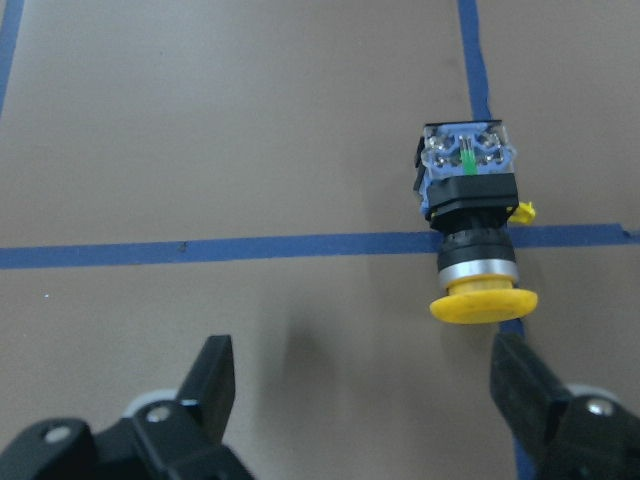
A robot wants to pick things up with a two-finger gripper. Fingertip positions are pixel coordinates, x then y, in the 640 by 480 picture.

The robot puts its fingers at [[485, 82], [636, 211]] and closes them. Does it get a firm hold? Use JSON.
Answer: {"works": false, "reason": "misses"}

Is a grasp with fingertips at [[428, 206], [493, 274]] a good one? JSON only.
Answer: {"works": false, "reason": "too_narrow"}

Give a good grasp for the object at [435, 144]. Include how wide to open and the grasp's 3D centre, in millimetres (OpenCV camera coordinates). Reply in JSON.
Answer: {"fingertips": [[392, 231], [546, 228]], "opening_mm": 64, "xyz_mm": [59, -3, 196]}

